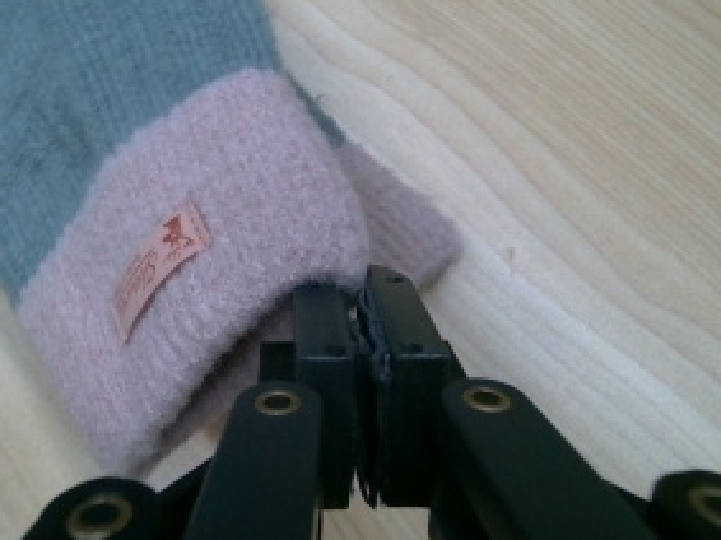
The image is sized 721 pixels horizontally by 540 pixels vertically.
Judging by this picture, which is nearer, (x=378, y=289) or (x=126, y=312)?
(x=378, y=289)

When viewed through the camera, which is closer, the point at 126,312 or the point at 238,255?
the point at 238,255

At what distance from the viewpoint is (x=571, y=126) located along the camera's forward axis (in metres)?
0.20

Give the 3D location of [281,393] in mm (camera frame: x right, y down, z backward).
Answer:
(-10, 16, -70)

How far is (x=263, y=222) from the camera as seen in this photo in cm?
10.5

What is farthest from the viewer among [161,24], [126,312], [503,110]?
[503,110]

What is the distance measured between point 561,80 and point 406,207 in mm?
77

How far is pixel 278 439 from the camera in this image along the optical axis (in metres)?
0.06

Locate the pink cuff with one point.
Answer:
[207,273]

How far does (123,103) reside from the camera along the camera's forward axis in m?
0.16

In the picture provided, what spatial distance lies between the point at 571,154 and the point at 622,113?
25 millimetres

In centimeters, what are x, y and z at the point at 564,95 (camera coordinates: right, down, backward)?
(7.1, -6.1, -20.3)

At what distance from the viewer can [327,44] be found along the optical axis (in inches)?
8.06

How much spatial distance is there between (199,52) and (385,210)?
76 mm

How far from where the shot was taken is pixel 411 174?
0.624ft

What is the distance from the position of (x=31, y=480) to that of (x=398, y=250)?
12.9cm

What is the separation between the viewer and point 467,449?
6.3cm

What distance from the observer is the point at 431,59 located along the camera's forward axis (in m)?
0.20
